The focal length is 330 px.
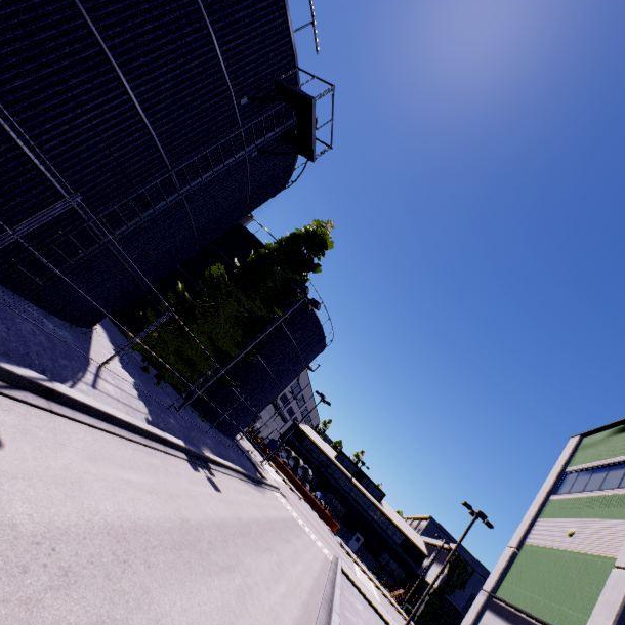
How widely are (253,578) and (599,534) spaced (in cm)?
1292

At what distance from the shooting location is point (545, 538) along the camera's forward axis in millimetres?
15163

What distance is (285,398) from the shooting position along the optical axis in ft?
198

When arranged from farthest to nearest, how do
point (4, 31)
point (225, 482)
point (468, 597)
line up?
point (468, 597)
point (225, 482)
point (4, 31)

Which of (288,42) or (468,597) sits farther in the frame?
(468,597)

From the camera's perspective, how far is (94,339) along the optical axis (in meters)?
14.0

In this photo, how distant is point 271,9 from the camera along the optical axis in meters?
10.8

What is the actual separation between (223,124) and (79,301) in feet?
27.2

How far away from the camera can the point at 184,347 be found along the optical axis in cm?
1916

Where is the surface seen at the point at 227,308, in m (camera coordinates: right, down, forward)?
(-5.36, -0.22, 20.57)

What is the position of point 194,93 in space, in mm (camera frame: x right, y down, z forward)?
(-3731, -6859, 10316)

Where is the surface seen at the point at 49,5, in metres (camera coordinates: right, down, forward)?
(-6.10, -7.10, 7.58)

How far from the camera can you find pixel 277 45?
451 inches

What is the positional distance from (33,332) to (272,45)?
11730 millimetres

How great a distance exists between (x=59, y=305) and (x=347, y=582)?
26.5 meters

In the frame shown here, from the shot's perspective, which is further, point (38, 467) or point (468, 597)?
point (468, 597)

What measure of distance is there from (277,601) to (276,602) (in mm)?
140

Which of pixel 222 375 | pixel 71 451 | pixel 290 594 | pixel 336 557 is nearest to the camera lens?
pixel 71 451

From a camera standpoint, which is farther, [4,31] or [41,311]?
[41,311]

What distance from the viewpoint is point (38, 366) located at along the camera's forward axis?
304 inches

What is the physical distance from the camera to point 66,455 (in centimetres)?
570

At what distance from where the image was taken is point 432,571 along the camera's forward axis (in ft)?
159

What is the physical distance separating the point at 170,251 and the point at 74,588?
1230 cm
